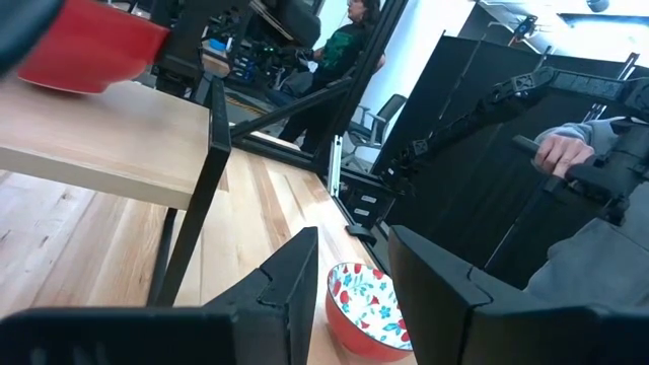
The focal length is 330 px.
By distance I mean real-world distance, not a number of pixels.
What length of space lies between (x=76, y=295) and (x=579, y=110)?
227.0cm

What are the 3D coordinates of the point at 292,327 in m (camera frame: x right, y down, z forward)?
(-0.007, 0.027, 0.063)

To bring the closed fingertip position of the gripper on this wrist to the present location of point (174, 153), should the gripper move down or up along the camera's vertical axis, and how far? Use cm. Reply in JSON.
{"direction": "up", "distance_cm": 4.0}

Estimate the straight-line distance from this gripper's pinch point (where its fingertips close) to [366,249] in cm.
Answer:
46.5

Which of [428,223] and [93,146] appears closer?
[93,146]

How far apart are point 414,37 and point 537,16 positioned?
125.9cm

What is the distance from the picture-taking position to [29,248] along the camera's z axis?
0.909ft

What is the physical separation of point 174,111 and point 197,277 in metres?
0.165

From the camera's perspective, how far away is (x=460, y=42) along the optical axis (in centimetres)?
256.2

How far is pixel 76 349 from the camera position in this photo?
0.036 metres

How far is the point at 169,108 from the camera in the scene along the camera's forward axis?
289mm

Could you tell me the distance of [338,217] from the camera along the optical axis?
0.632 meters

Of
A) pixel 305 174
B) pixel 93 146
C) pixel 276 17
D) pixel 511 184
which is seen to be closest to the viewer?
pixel 93 146

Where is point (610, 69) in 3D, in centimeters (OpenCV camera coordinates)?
(145.3, -59.6, 166.0)

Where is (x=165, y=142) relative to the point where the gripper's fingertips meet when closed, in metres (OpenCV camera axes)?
(-0.121, -0.049, 0.115)

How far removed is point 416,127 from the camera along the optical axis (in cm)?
277.6

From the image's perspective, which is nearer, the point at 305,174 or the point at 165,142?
the point at 165,142

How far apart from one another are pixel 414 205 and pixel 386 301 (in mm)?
2425

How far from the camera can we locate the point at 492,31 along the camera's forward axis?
319.6 cm

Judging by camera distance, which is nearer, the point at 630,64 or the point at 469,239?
the point at 630,64

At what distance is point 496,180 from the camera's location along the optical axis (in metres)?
2.175

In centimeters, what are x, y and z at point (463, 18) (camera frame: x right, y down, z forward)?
(139.1, -169.7, 330.2)

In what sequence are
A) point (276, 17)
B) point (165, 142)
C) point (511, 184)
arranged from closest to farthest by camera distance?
point (165, 142) → point (276, 17) → point (511, 184)

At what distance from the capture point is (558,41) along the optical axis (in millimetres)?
3229

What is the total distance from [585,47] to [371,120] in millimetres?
2097

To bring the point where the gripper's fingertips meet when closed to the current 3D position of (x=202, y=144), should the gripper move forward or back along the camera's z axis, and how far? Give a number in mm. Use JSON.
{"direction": "forward", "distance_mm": 141}

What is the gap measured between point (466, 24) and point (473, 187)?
191.9 cm
